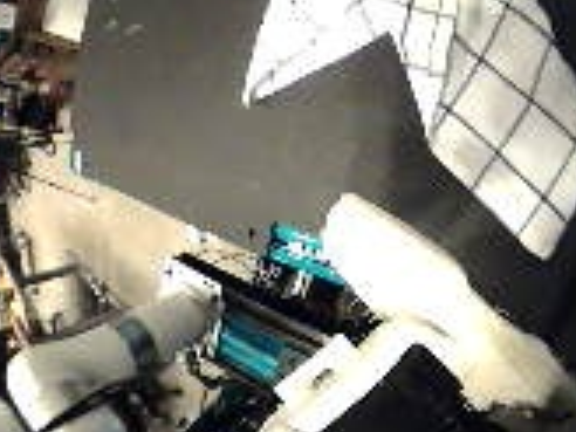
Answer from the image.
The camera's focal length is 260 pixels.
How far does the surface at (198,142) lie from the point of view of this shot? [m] 0.323
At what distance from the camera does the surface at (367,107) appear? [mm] 241
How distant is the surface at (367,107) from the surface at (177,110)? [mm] 248
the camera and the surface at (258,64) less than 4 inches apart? No
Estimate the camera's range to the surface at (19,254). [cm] 288.4
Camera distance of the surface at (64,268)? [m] 1.892
